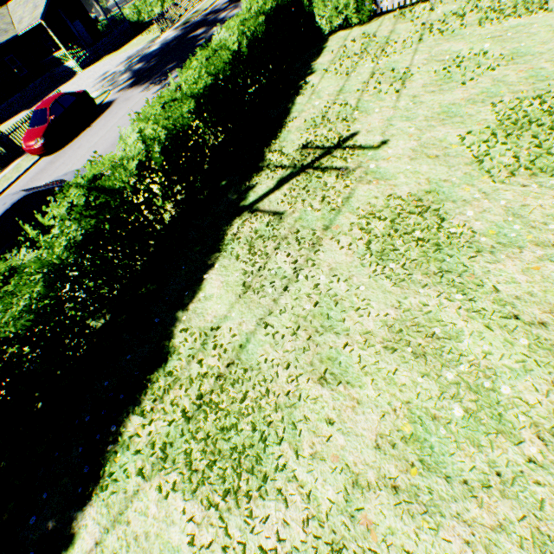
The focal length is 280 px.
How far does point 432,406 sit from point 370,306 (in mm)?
1455

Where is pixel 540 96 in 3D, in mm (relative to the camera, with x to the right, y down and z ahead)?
(5029, -3444, 5285)

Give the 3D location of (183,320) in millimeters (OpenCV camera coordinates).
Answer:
(-1744, 819, 5191)

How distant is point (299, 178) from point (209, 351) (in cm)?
431

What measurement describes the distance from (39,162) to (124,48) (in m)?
23.4

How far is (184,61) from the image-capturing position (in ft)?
55.3

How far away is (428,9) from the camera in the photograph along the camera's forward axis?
9344 mm

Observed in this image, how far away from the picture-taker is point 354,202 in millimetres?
5445

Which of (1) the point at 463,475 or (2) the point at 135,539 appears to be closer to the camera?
(1) the point at 463,475

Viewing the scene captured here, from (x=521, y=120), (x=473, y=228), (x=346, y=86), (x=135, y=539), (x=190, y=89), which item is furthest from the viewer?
(x=346, y=86)

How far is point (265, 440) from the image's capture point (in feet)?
11.7

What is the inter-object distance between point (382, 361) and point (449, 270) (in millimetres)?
1695

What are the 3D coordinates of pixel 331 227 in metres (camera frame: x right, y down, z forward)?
(1.04, -0.95, 5.27)

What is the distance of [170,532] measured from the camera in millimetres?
3357

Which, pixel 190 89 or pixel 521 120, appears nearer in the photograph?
pixel 521 120

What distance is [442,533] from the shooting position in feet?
8.61

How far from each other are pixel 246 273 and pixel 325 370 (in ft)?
7.81

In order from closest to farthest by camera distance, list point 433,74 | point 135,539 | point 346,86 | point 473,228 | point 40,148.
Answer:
point 135,539, point 473,228, point 433,74, point 346,86, point 40,148

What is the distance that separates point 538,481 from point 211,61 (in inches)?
382

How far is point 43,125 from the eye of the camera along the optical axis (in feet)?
47.7

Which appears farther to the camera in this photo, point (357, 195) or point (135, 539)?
point (357, 195)

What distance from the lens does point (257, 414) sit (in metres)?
3.80

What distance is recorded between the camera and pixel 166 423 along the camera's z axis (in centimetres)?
416
